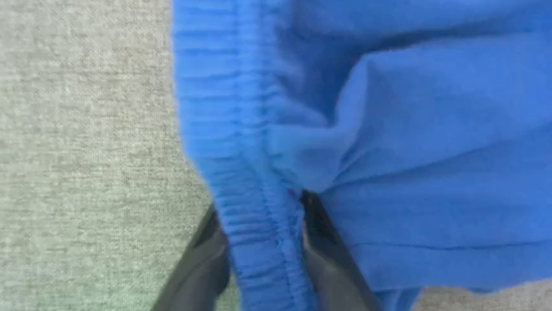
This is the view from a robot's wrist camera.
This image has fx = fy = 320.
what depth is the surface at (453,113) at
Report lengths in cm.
Roughly 9.5 cm from the viewpoint.
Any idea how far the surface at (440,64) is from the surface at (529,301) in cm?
Somewhere around 8.6 cm.
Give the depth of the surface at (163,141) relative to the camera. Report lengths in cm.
9.3 cm, roughly.
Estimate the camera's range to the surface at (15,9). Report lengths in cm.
Its depth is about 9.3 cm.
